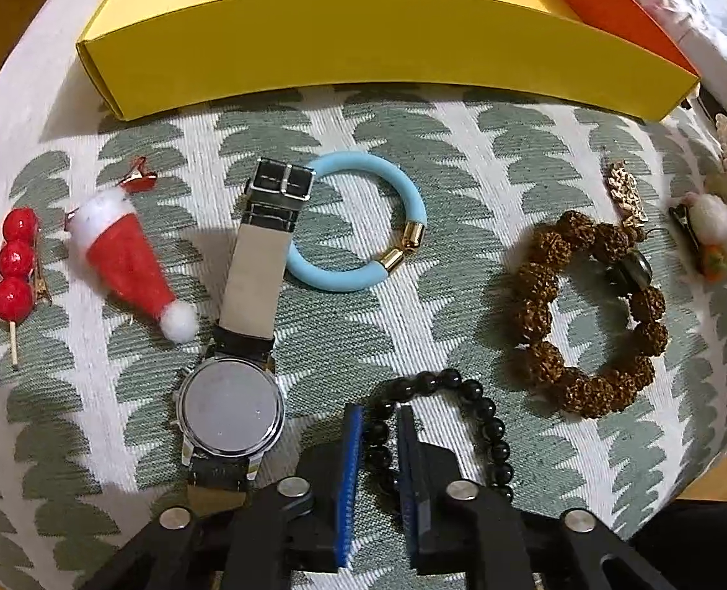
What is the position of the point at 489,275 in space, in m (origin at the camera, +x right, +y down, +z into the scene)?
(0.053, -0.008, 0.155)

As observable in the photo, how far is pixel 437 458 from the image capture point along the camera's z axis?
0.086 meters

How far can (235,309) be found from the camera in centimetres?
12.3

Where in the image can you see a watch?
(242,363)

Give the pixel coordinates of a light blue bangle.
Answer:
(365,227)

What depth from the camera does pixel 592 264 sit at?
6.48 inches

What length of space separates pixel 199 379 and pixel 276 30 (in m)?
0.135

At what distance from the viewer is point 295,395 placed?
0.132 meters

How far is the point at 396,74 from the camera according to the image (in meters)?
0.155

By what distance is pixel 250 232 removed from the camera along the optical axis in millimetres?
121

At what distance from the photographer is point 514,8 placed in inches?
4.65

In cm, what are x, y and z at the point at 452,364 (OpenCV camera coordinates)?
(3.4, 2.7, 14.3)

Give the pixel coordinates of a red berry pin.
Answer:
[17, 264]

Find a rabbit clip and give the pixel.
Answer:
[722,233]

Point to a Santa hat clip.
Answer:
(130, 264)

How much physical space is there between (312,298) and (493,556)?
108 mm

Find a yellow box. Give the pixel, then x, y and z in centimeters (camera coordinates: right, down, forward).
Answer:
(372, 35), at (0.3, -10.8, 13.2)

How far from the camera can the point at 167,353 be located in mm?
125

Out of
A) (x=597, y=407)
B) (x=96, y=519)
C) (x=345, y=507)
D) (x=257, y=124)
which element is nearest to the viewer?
(x=345, y=507)

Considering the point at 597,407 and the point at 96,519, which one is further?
the point at 597,407

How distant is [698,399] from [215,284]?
0.262 m

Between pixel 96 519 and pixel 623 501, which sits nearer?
pixel 96 519

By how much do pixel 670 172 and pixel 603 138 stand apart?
0.064 meters
